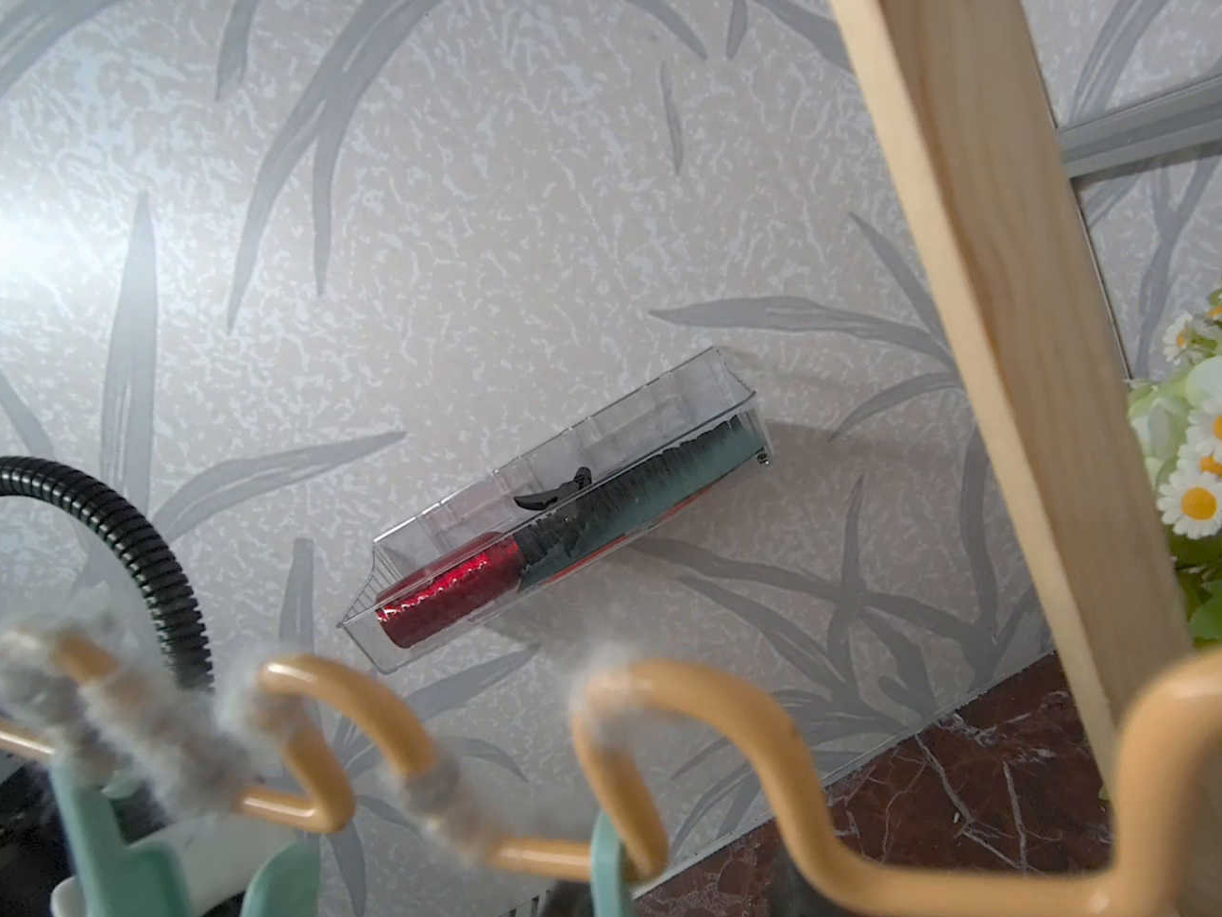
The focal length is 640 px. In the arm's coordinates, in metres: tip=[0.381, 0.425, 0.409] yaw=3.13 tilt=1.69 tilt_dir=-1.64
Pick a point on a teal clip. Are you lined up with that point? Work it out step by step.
Teal clip: at (616, 912)
Going straight down, the gripper lands at: (687, 866)
Offset right in the image ≈ -0.004 m
Offset up in the image ≈ -0.013 m
Image right, in the arm's axes = (cos(yaw), sin(yaw)) = (cos(3.13), sin(3.13)) = (-1.000, 0.012)
Image up, in the arm's axes = (-sin(yaw), cos(yaw)) = (-0.012, -1.000)
Move = offset right × image right + offset up × image up = -0.004 × (-1.000, 0.012) + (-0.013) × (-0.012, -1.000) = (0.004, 0.013) m
Goal = tip + move = (0.381, 0.425) + (0.004, 0.013) = (0.385, 0.438) m
Distance to move = √(0.004² + 0.013²) = 0.014 m
Lined up (within 0.02 m)? 0.014 < 0.02, so yes
